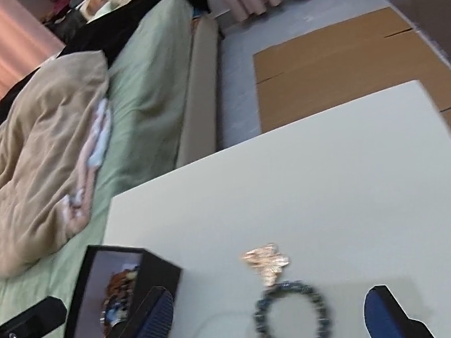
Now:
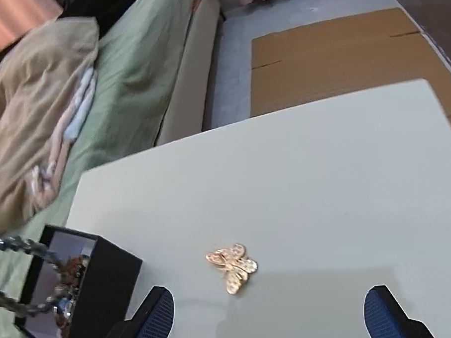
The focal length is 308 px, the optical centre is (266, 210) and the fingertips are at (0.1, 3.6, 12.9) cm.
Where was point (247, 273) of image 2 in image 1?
[280, 266]
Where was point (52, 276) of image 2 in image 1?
[97, 291]
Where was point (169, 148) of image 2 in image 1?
[193, 167]
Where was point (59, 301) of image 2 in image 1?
[107, 313]
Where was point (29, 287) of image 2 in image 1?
[76, 302]
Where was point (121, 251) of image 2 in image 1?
[163, 261]
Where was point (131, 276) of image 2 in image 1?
[175, 282]
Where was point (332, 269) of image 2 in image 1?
[354, 261]
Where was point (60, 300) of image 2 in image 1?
[107, 312]
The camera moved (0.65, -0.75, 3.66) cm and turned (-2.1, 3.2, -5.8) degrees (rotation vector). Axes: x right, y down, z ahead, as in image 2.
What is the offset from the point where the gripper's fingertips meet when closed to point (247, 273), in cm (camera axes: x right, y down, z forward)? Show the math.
Same point in image 1: (280, 266)
Lens distortion: small
With the camera's turn undone = (280, 266) rotated by (2.1, -3.2, 5.8) degrees = (258, 255)
Disparity in y = 255 - 273 = -18 px
Pixels from centre = 255 - 210 = 45 px
Depth = (focal length * move down - pixels from centre * move ahead) / disparity = (308 * (-0.75) - 45 * 3.66) / (-18) = (-231 - 164.7) / (-18) = -395.7 / (-18) = 22.0 cm
Right of the camera = (x - centre x) * depth / focal length = (247 - 266) * 22.0 / 308 = -1.4 cm
Down from the camera = (y - centre y) * depth / focal length = (273 - 210) * 22.0 / 308 = 4.5 cm
Offset = (right, down, depth) - fingertips = (-1.4, 4.5, 22.0) - (0.1, 3.6, 12.9) = (-1.5, 0.9, 9.1) cm
Would the fingertips close on that exact spot? no
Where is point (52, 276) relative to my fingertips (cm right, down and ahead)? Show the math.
Same point in image 1: (97, 291)
Lens distortion: too large to triangulate
Depth ≈ 26.4 cm
Right of the camera ≈ -22.9 cm
Down from the camera ≈ 7.0 cm
Offset = (right, down, depth) - fingertips = (-22.9, 7.0, 26.4) - (0.1, 3.6, 12.9) = (-23.0, 3.4, 13.5) cm
Would the fingertips close on that exact spot? no
